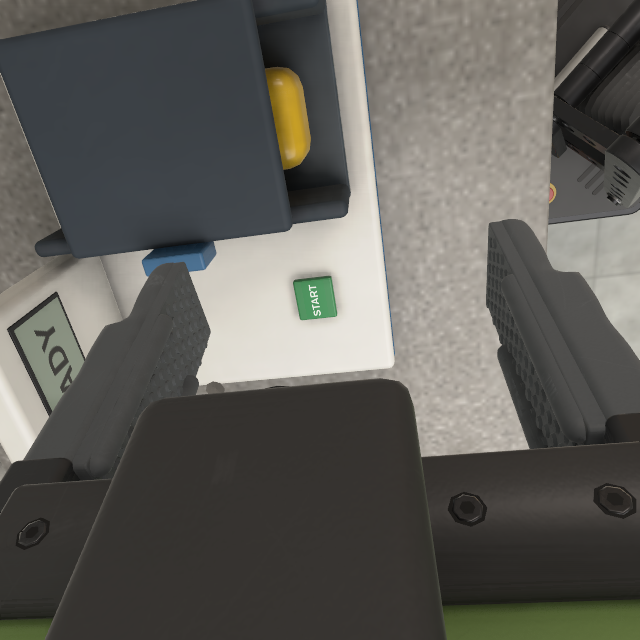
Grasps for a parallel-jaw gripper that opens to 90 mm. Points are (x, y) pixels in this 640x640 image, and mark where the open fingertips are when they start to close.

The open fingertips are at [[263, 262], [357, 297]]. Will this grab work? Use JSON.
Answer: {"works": false, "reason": "slips"}

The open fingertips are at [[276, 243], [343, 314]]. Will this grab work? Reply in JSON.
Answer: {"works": false, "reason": "slips"}

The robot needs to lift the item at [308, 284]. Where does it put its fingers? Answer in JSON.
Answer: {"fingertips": [[301, 254], [330, 336]]}

